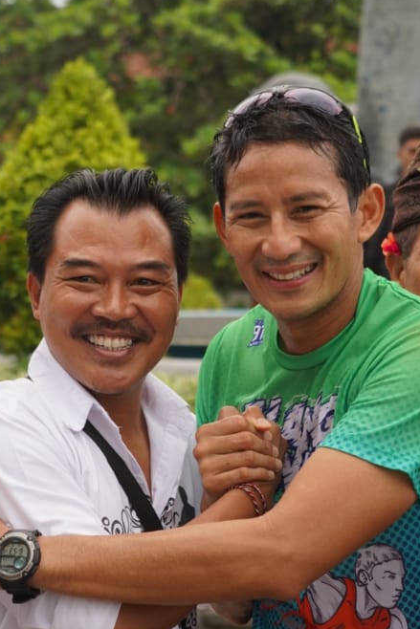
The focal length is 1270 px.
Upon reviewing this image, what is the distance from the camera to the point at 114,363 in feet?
8.00

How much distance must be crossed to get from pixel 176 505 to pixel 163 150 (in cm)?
1939

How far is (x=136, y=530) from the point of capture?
7.65ft

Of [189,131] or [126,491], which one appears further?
[189,131]

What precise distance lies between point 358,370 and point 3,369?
31.4 feet

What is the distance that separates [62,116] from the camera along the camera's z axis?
471 inches

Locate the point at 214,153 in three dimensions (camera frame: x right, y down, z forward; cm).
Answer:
(1, -32, 253)

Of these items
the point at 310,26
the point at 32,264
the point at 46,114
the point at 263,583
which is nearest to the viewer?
the point at 263,583

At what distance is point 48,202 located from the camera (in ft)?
8.34

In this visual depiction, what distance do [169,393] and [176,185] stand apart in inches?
710

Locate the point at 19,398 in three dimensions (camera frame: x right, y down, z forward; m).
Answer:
(-0.35, 0.15, 2.32)

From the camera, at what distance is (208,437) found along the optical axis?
7.51 ft

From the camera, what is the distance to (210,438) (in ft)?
7.49

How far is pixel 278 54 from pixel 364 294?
64.4ft

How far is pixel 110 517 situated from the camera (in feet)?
7.56

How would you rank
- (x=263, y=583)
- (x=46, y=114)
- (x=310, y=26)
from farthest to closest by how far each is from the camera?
(x=310, y=26)
(x=46, y=114)
(x=263, y=583)

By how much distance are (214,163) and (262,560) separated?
839 millimetres

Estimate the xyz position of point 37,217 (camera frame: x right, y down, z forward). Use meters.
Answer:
(-0.35, -0.20, 2.56)

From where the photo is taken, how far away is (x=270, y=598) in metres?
2.24

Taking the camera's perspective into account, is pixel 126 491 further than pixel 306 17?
No

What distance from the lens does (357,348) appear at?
2.35 metres

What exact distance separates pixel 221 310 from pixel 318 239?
45.6ft

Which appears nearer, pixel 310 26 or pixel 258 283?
pixel 258 283
